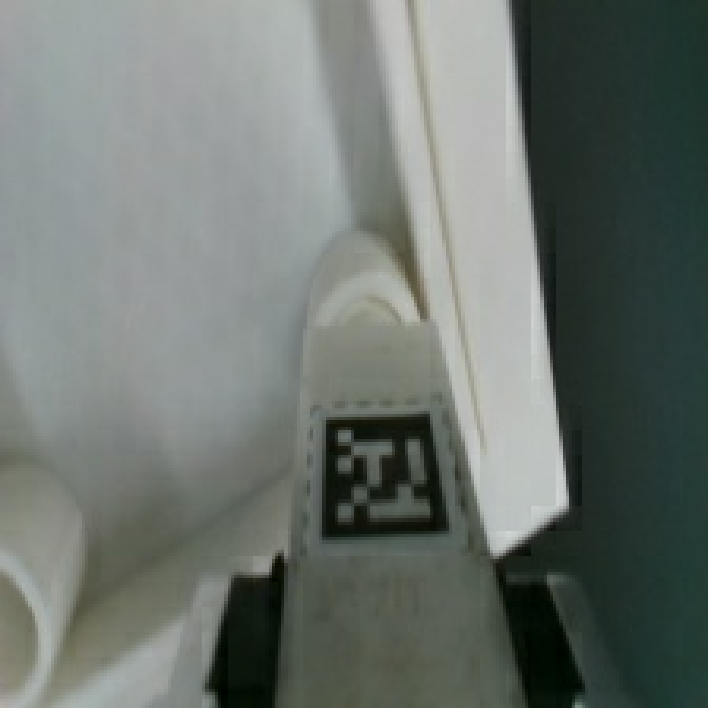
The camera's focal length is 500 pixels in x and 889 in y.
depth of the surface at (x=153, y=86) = 14cm
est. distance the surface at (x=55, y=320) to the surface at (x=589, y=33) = 17cm
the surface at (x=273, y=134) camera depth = 15cm
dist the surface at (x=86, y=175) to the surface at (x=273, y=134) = 5cm
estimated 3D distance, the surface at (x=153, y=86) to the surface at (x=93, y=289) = 4cm
